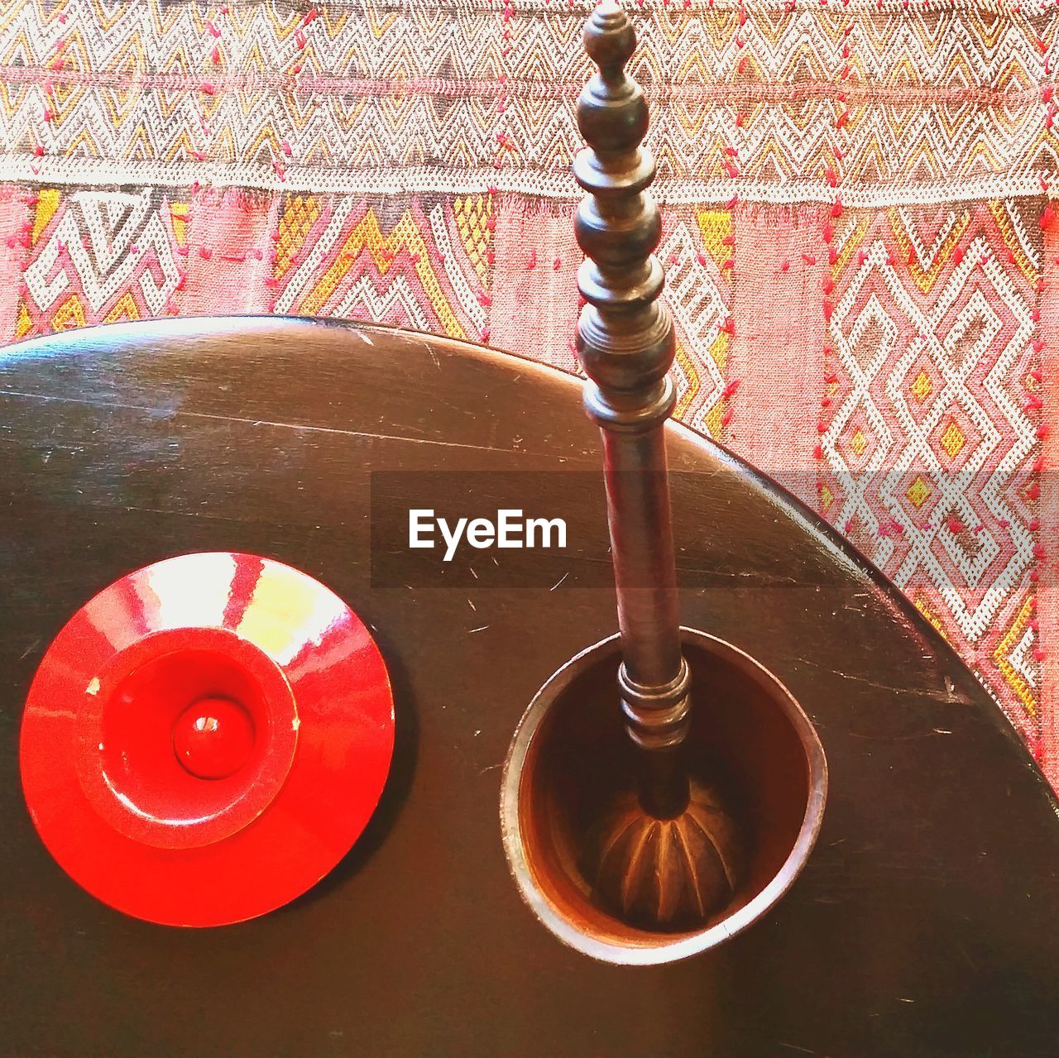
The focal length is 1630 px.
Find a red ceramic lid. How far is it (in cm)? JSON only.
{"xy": [205, 739], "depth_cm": 55.0}
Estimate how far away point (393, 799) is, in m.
0.570
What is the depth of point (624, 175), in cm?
39.5
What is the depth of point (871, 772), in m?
0.561
